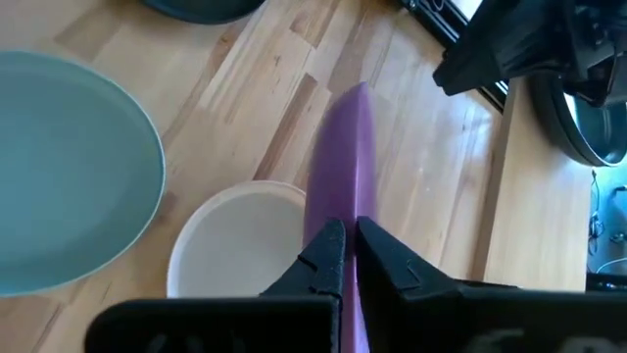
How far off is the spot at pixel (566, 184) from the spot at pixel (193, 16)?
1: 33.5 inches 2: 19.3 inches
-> 2
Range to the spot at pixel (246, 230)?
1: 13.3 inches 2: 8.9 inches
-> 1
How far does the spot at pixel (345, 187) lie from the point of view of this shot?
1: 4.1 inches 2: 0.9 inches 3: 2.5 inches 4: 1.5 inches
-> 1
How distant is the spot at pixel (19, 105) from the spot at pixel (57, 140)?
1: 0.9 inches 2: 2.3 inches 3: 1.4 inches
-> 3
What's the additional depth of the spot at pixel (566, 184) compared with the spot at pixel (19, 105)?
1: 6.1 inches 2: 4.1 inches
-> 1
